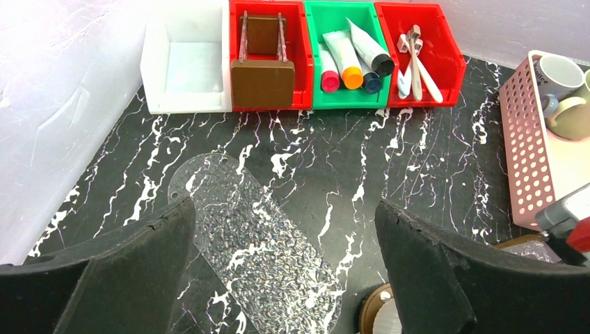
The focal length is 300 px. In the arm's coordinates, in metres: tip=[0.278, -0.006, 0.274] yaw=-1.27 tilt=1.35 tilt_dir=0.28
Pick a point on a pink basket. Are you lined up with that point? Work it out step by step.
Pink basket: at (547, 160)
Spot straight below the gripper: (268, 276)
Offset right in the image: about 0.359 m
Offset up in the image: about 0.137 m
Image right, in the arm's axes = (cos(yaw), sin(yaw)) = (cos(-1.27), sin(-1.27)) = (0.296, -0.955)
Image up, in the arm's axes = (-sin(yaw), cos(yaw)) = (0.955, 0.296)
Move = offset right * image right + offset up * image up = 0.359 * (0.296, -0.955) + 0.137 * (0.955, 0.296) = (0.237, -0.302) m
Goal = tip + move = (0.278, -0.006) + (0.237, -0.302) = (0.515, -0.308) m
Distance to move = sqrt(0.237^2 + (-0.302)^2) = 0.384 m
Lined up (within 0.02 m)? 0.384 >= 0.02, so no
